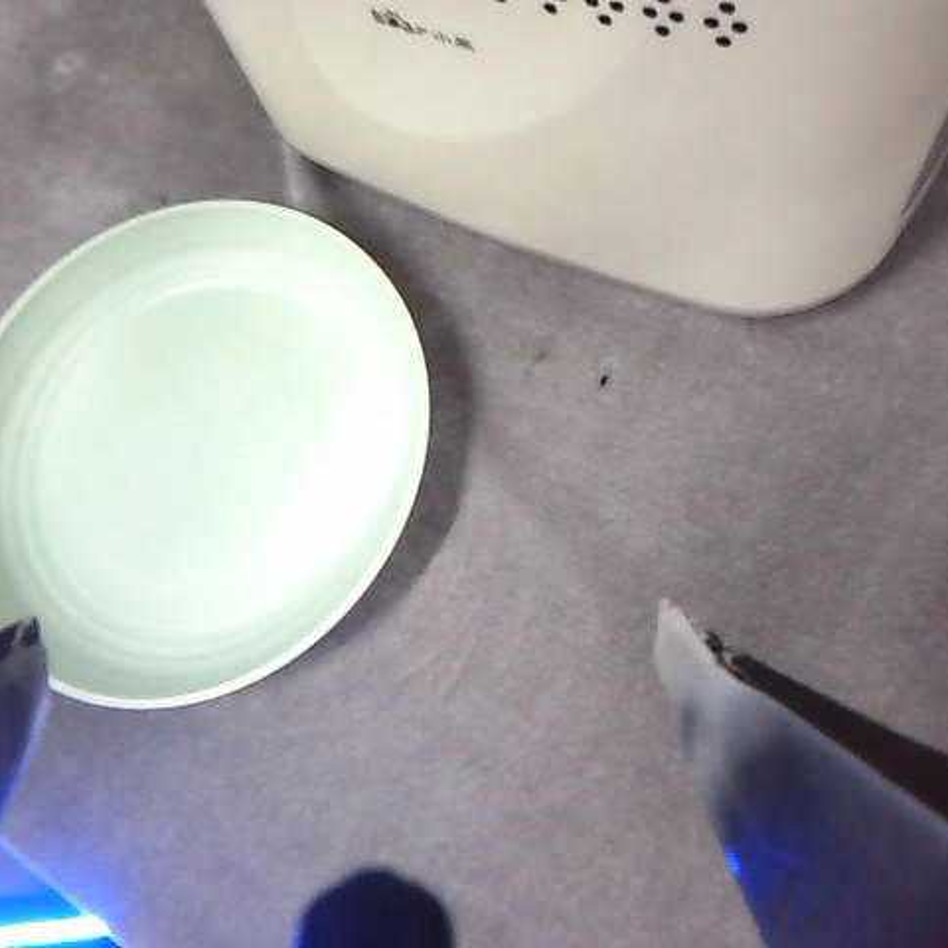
**What's the distance between the gripper's fingertips and the plate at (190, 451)? (in millimeters) Tell me briefly.**
230 millimetres.

